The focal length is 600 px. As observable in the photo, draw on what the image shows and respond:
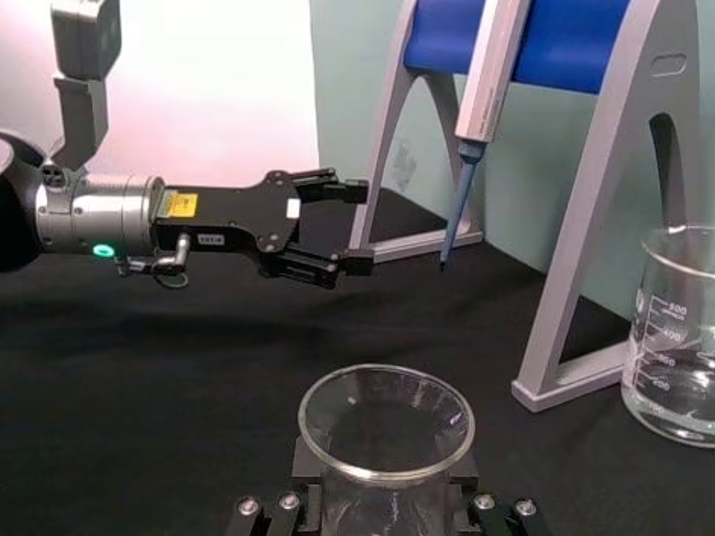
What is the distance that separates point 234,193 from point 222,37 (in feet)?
2.314

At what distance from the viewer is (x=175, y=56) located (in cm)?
100.8

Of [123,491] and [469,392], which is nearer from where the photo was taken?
[123,491]

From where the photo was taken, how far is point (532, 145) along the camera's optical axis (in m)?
0.600

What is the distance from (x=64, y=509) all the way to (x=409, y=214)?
560mm

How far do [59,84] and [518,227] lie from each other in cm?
46.7

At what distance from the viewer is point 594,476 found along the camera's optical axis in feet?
1.147

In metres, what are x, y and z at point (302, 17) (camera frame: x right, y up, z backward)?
(-0.096, 0.443, -1.052)

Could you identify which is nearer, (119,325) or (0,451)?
(0,451)

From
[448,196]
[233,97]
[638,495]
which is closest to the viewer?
[638,495]

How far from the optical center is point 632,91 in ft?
1.124

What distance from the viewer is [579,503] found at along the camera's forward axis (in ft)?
1.085

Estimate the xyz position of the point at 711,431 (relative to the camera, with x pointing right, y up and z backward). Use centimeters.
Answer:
(21.4, -9.9, -36.0)

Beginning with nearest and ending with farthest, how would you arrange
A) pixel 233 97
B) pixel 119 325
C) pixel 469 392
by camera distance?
pixel 469 392, pixel 119 325, pixel 233 97

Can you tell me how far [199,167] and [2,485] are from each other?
81.1 cm

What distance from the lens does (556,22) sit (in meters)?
0.401

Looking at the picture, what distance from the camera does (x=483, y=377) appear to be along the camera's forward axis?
1.457 feet

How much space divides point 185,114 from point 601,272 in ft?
2.564

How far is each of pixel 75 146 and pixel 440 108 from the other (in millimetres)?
391

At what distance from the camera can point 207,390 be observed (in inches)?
17.25

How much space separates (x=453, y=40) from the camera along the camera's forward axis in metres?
0.506

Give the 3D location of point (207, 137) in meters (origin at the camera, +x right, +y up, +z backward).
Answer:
(-0.272, 0.237, -1.080)

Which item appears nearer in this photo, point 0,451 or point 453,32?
point 0,451
